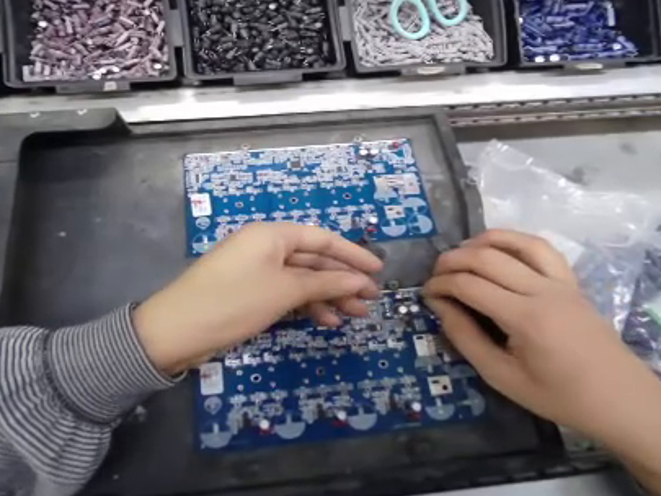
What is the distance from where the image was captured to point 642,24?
394 mm

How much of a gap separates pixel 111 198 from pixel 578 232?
36.6 centimetres

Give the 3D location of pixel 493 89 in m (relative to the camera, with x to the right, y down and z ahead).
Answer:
(0.129, -0.164, 0.387)

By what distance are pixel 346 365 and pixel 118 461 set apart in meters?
0.14

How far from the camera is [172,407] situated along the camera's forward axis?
323 millimetres

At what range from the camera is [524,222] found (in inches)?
18.52

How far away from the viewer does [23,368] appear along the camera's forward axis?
21.4cm

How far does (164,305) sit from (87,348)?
34 millimetres

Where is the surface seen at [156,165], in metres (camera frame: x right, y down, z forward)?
(-0.121, -0.075, 0.347)

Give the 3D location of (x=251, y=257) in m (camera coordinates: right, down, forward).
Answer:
(-0.038, 0.004, 0.253)

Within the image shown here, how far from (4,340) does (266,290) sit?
0.11 meters

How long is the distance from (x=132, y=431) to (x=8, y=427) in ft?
0.40

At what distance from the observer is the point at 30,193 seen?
13.31 inches

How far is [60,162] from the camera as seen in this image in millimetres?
340

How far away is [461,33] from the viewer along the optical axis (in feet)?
1.24

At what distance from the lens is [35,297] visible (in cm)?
32.0

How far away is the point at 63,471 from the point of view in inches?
8.72
